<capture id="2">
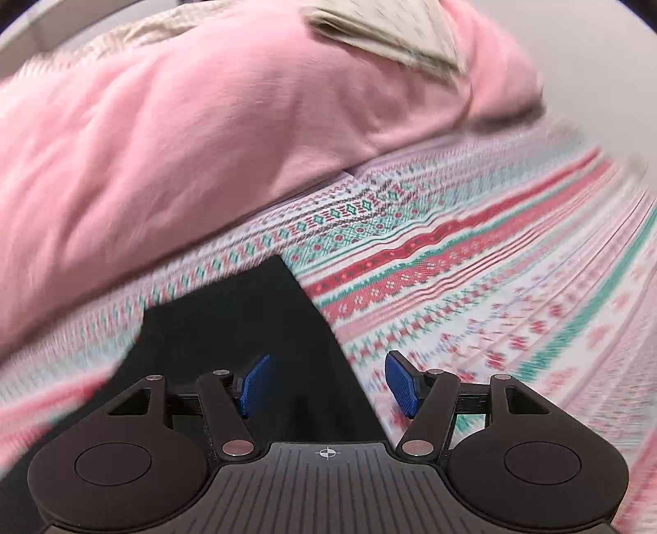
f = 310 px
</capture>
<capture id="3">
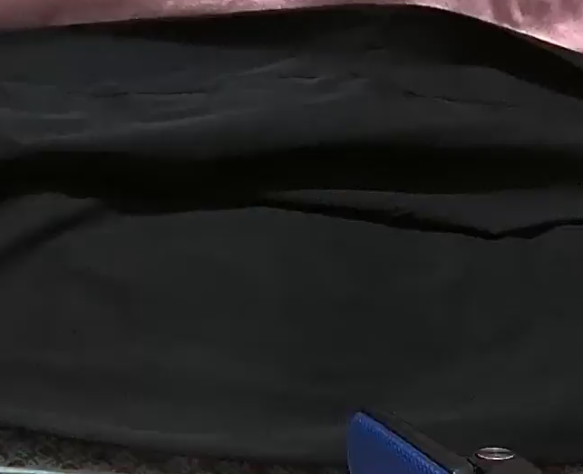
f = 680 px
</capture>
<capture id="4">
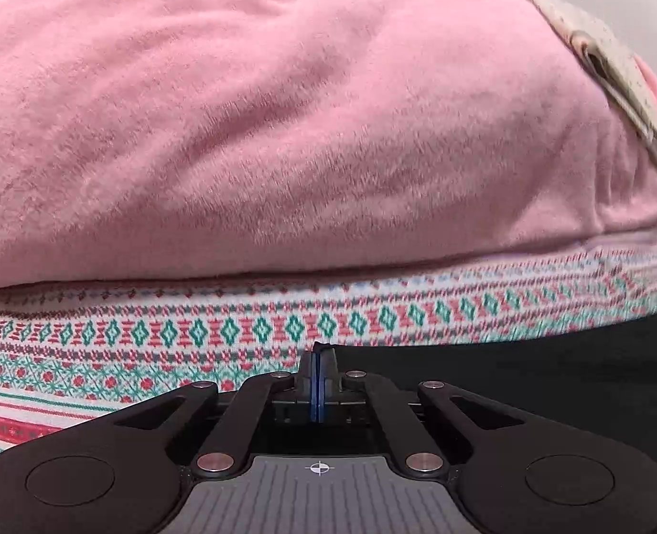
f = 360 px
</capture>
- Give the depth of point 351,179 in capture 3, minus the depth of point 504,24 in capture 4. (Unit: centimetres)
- 17.5 cm
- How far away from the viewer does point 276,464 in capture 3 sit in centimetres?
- about 25.6 cm
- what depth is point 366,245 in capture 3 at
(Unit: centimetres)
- about 36.1 cm
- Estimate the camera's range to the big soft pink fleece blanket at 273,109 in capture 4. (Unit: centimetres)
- about 18.1 cm
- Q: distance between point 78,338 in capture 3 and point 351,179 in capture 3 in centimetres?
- about 19.5 cm
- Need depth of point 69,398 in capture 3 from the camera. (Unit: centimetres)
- about 25.4 cm
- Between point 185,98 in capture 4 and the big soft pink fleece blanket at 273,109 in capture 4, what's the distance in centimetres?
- about 4.9 cm
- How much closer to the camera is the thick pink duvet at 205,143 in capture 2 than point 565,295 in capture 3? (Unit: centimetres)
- 12.3 cm
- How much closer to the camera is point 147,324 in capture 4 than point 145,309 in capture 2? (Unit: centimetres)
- 7.9 cm
